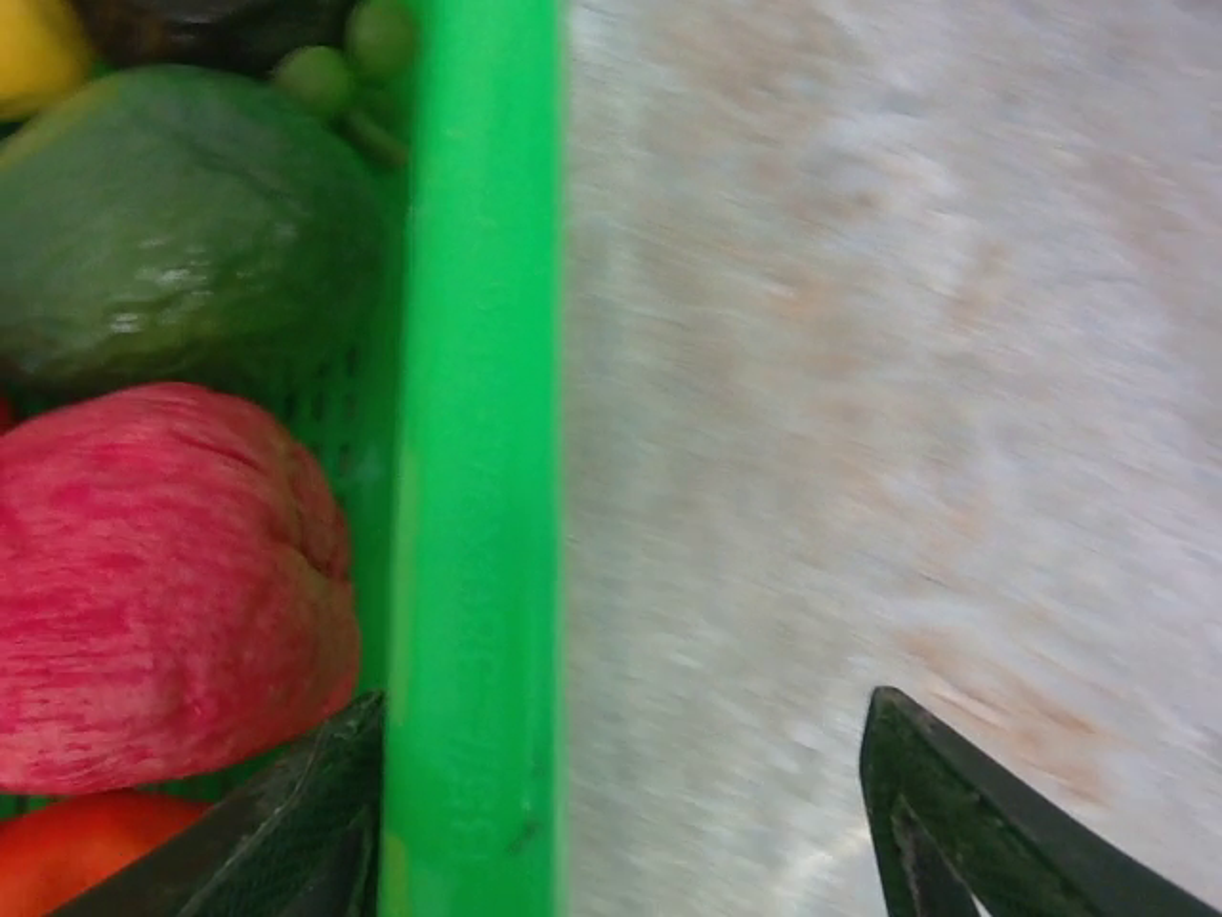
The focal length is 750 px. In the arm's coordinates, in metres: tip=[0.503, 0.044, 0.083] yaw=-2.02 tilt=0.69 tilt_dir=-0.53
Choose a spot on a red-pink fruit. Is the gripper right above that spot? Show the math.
Red-pink fruit: pixel (180, 639)
Going straight down, the gripper lands at: (611, 690)
Offset right in the image ≈ -0.061 m
Offset up in the image ≈ 0.012 m
Image right, in the arm's axes = (cos(yaw), sin(yaw)) = (cos(-2.02), sin(-2.02)) = (-0.434, -0.901)
Image up, in the arm's axes = (-sin(yaw), cos(yaw)) = (0.901, -0.434)
Move = offset right × image right + offset up × image up = -0.061 × (-0.434, -0.901) + 0.012 × (0.901, -0.434) = (0.037, 0.050) m
Target = tip + move = (0.503, 0.044) + (0.037, 0.050) = (0.540, 0.094) m
Distance to move = √(0.037² + 0.050²) = 0.062 m
Lined up (within 0.02 m)? 0.062 ≥ 0.02, so no
